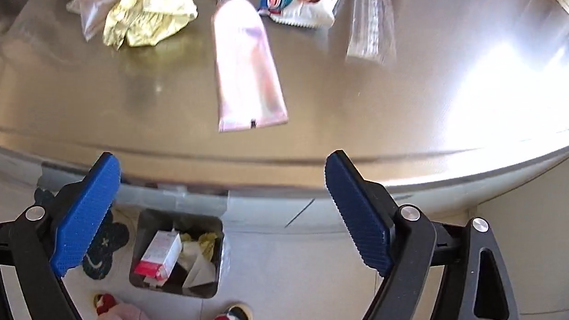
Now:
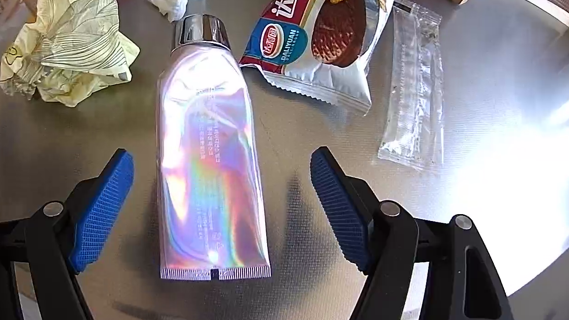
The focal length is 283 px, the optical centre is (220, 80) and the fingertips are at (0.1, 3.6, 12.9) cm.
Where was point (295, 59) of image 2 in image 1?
[288, 4]
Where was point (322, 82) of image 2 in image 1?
[305, 15]
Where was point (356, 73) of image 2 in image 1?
[323, 6]
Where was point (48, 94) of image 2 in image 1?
[135, 39]
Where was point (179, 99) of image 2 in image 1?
[222, 28]
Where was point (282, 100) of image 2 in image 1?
[283, 30]
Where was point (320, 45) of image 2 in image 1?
out of view
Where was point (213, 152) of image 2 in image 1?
[246, 55]
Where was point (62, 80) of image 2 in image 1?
[149, 26]
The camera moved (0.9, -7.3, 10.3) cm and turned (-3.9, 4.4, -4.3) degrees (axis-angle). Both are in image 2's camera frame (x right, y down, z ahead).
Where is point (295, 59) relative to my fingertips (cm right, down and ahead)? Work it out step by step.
Match in image 1: (288, 4)
Lens distortion: small
Without the rotation = (288, 4) rotated by (3.9, -4.4, 4.3) degrees = (273, -11)
Shift in y = -11 − 59 = -70 px
Pixels from centre = -11 − 80 = -91 px
Depth = (focal length × move down − pixels from centre × move ahead) ÷ shift = (283 × (-7.3) − (-91) × 10.3) ÷ (-70) = (-2065.9 − (-937.3)) ÷ (-70) = -1128.6 ÷ (-70) = 16.1 cm
Right of the camera ≈ 4.4 cm
Down from the camera ≈ -1.3 cm
From the fingertips = (right, down, depth) − fingertips = (4.4, -1.3, 16.1) − (0.1, 3.6, 12.9) = (4.3, -4.9, 3.2) cm
Between the fingers? no
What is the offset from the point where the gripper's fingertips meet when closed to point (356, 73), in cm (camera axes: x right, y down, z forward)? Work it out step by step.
Match in image 1: (323, 6)
Lens distortion: too large to triangulate
Estimated depth ≈ 13.6 cm
Right of the camera ≈ 7.1 cm
Down from the camera ≈ -0.4 cm
From the fingertips = (right, down, depth) − fingertips = (7.1, -0.4, 13.6) − (0.1, 3.6, 12.9) = (7.0, -4.0, 0.7) cm
Between the fingers? no
